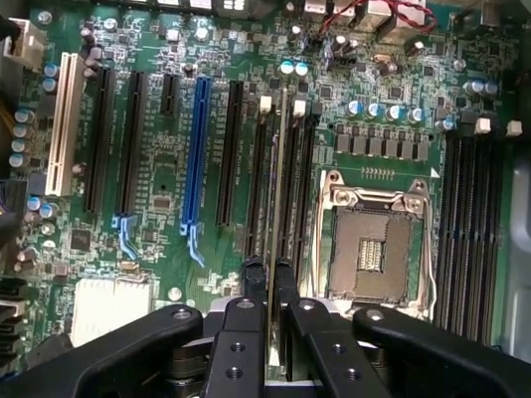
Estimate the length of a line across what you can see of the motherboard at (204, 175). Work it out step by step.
Physical size ≈ 27.4 cm
Edges: (12, 175), (443, 177)
Size in pixels = √((443 - 12)² + (177 - 175)²) = 431 px
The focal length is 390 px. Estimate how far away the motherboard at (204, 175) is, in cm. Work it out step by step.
Distance from the camera = focal length · physical size / size in pixels = 390 · 27.4 / 431 = 24.8 cm
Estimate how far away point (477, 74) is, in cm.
25.8
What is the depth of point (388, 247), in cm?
24.8
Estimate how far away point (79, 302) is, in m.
0.230
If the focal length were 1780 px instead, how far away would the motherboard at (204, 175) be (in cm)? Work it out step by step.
Distance from the camera = focal length · physical size / size in pixels = 1780 · 27.4 / 431 = 113.2 cm
